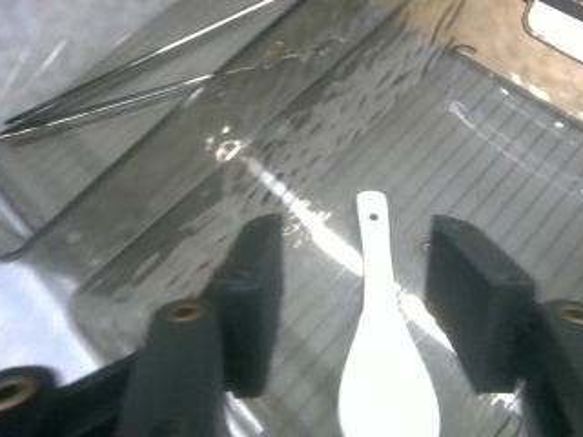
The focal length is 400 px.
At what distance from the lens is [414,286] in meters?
0.202

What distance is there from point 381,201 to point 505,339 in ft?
0.480

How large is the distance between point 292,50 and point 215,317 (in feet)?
0.531

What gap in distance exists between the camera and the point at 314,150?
9.15 inches

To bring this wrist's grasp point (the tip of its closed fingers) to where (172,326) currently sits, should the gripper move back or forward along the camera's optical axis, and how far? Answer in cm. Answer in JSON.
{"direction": "back", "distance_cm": 4.4}

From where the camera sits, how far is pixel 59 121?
0.911ft

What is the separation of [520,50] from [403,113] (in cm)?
7.7

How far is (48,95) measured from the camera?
285 millimetres

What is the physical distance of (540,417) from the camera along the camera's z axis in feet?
0.200

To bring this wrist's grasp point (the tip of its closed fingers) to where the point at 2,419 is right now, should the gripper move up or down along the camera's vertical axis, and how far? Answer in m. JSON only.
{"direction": "down", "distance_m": 0.019}

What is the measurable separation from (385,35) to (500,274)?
0.222 m

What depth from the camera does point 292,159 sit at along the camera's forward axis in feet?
0.759

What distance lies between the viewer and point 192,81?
10.73 inches

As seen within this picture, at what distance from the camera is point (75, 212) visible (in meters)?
0.163

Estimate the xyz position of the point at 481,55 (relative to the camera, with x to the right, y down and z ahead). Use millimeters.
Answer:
(123, -105, 245)

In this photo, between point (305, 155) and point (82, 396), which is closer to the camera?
point (82, 396)

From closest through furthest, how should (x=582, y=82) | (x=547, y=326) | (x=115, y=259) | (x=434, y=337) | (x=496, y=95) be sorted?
1. (x=547, y=326)
2. (x=115, y=259)
3. (x=434, y=337)
4. (x=582, y=82)
5. (x=496, y=95)

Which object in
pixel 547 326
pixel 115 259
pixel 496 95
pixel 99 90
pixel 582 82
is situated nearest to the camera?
pixel 547 326

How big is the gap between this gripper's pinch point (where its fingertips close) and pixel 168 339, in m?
0.061

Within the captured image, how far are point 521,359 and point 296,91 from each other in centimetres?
18.3

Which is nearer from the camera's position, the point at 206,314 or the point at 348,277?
the point at 206,314

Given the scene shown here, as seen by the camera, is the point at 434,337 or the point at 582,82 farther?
the point at 582,82

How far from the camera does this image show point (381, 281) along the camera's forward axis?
19.1cm

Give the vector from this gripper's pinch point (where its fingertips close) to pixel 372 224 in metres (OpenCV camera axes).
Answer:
(0.025, -0.003, 0.093)

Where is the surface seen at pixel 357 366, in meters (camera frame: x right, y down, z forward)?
(0.031, 0.068, 0.178)

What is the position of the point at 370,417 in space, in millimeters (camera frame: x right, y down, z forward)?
(34, 86, 168)

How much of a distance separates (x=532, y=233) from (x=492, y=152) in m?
0.053
